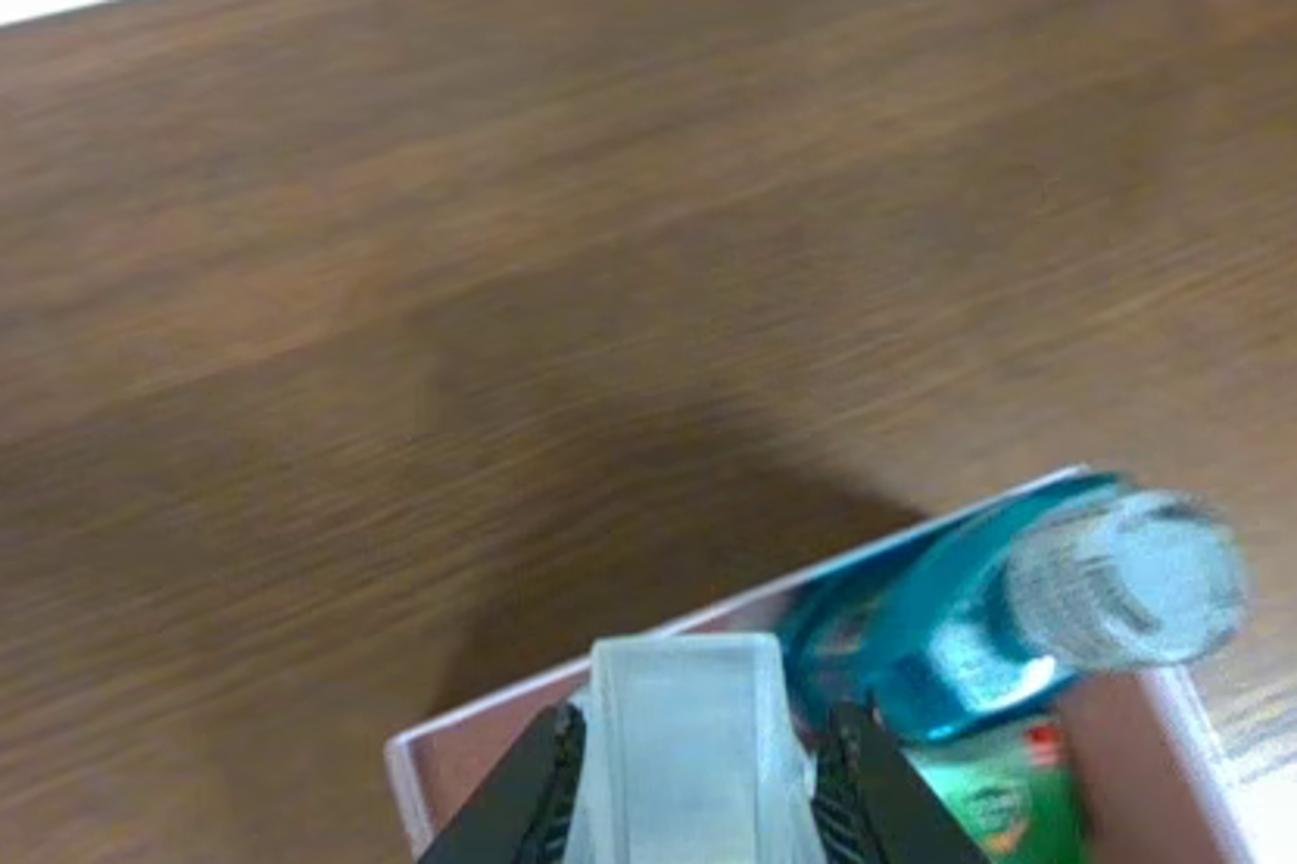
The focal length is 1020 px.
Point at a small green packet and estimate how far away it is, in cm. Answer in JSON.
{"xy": [999, 771], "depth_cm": 31.2}
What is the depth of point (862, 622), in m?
0.258
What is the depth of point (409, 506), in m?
0.334
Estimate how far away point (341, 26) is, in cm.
38.0
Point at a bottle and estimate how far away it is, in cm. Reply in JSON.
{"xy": [1080, 581], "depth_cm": 18.3}
